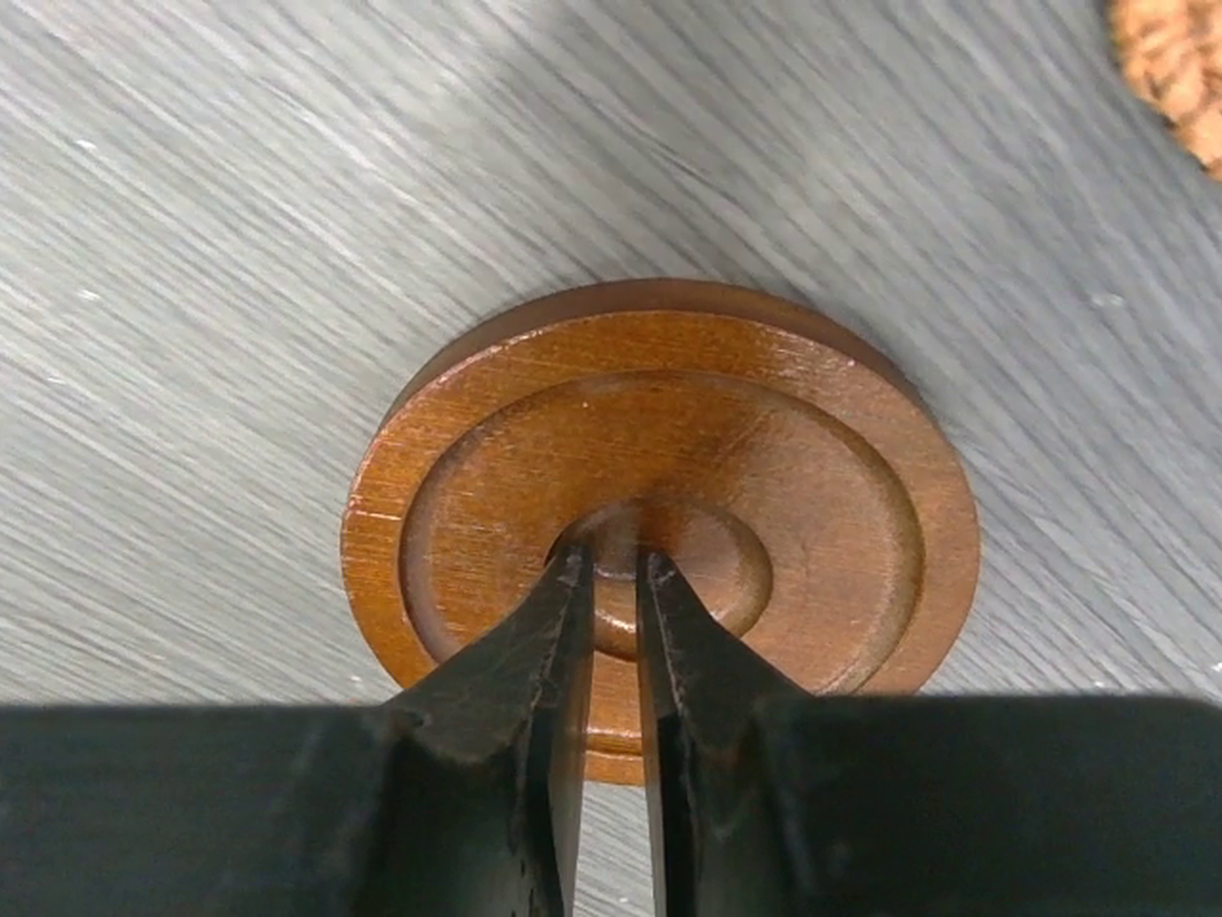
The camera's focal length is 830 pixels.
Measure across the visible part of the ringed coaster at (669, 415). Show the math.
Actual size ≈ 10.3 cm
Opposite edges: (358, 619), (932, 424)
Apparent size = √((932 − 358)² + (619 − 424)²) = 606 px
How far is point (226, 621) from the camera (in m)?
0.167
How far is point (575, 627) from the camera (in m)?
0.120
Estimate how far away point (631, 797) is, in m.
0.199
